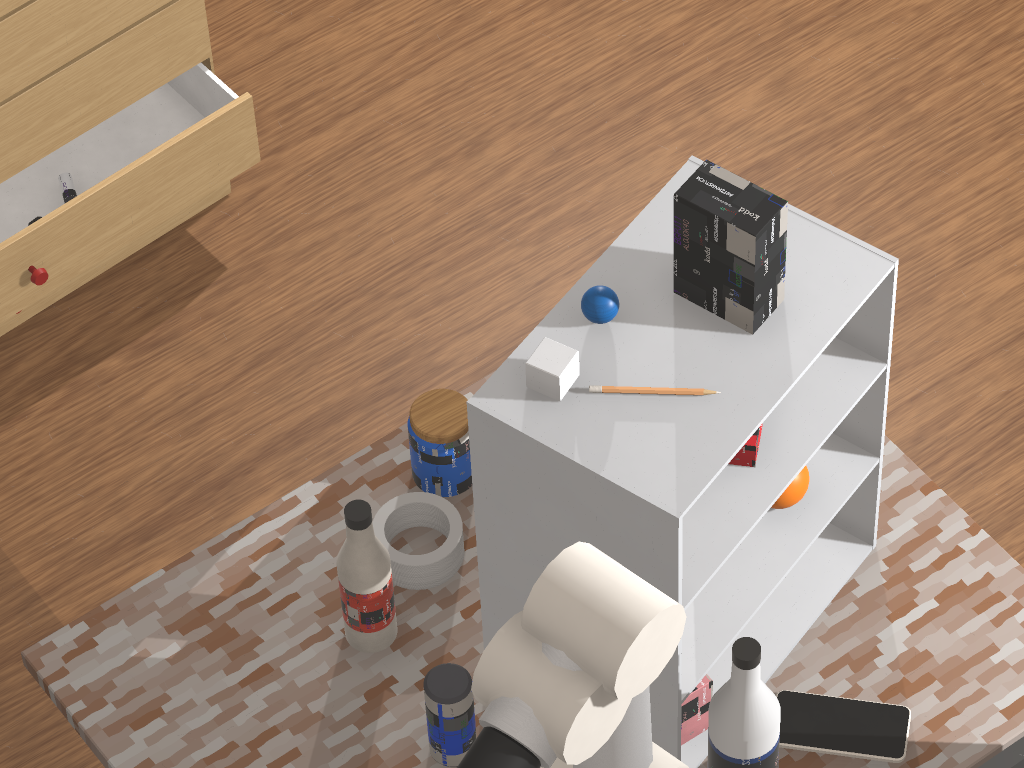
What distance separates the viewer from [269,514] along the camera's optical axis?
13.676ft

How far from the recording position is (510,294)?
551.1cm

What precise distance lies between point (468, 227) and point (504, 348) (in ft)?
0.834

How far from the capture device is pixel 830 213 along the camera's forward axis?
559.3 cm

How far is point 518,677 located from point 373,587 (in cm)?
50.9

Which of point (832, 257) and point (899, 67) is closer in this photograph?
point (832, 257)

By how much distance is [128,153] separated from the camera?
550.1 cm

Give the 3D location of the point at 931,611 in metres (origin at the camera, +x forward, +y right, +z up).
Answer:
(4.051, 0.478, -0.259)

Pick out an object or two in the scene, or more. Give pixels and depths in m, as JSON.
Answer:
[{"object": "bottle", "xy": [744, 715], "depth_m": 3.715}, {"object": "pencil", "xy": [650, 390], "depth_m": 3.607}]

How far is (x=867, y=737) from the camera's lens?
12.919 feet

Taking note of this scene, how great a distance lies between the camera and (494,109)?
5757 millimetres

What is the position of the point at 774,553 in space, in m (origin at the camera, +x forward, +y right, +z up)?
(3.895, 0.288, -0.186)

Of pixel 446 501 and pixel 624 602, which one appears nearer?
pixel 624 602

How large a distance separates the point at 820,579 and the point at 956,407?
131.9 centimetres

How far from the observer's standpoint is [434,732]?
389.5 cm

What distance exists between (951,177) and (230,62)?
1195 millimetres

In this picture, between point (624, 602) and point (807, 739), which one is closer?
point (624, 602)

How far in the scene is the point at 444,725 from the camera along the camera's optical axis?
12.706 feet
